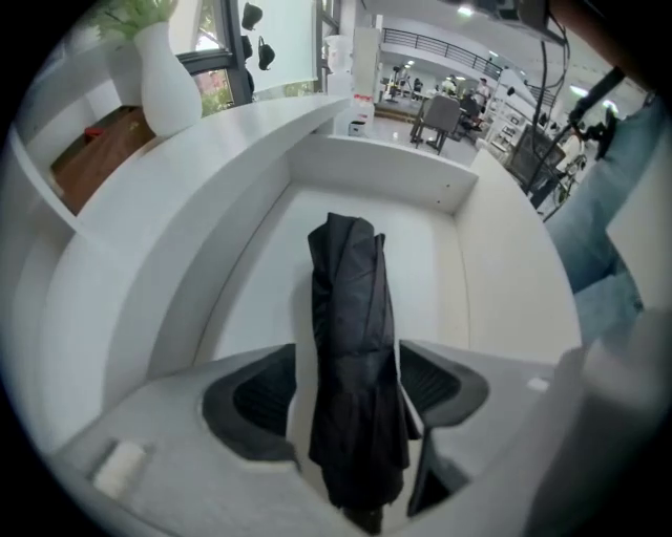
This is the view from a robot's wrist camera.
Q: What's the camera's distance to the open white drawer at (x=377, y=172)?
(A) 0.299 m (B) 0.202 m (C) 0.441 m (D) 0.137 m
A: (B) 0.202 m
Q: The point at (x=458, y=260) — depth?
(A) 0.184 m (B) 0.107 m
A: (A) 0.184 m
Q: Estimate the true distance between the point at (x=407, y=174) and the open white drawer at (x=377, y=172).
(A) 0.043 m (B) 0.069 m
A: (A) 0.043 m
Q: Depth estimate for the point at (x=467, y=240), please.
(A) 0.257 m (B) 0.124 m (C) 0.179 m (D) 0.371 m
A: (C) 0.179 m
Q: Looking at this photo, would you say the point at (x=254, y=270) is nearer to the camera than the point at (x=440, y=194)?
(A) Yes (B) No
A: (A) Yes
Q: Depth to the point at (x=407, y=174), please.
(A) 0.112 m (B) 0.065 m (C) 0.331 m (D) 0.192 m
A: (D) 0.192 m
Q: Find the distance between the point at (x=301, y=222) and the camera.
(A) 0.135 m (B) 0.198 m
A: (B) 0.198 m
